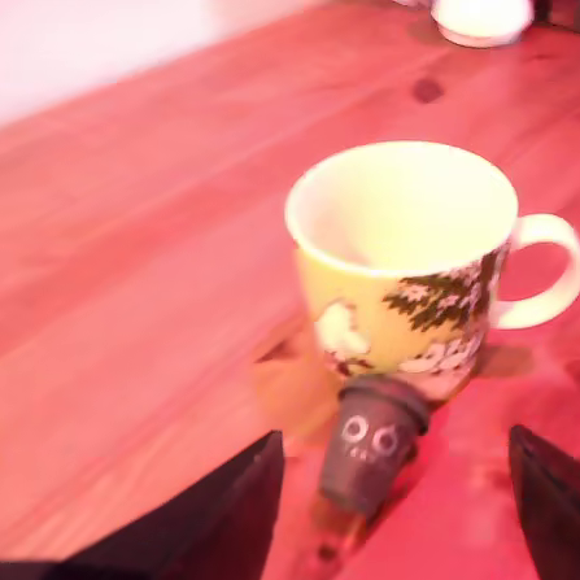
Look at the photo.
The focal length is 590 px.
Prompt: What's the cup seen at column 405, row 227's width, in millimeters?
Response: 93 millimeters

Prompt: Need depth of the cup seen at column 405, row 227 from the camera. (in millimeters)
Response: 259 millimeters

